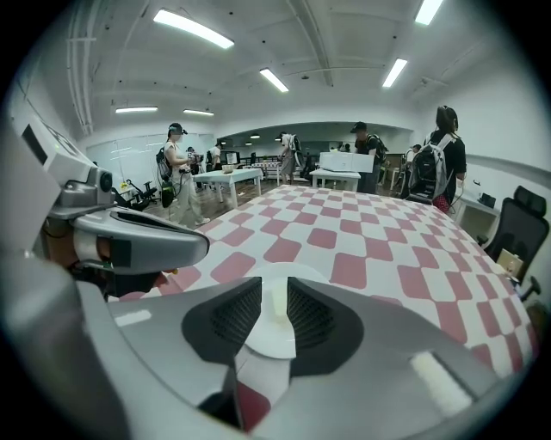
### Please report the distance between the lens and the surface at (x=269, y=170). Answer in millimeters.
I'd estimate 4419mm.

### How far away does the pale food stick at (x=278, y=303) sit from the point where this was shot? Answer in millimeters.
The camera is 172mm from the pale food stick at (x=278, y=303).

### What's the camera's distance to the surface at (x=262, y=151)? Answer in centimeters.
It's roughly 541.2cm from the lens.

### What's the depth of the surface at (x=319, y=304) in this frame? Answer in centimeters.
About 6.8cm.

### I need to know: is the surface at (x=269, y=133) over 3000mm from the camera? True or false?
true

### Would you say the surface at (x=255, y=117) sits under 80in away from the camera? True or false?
false

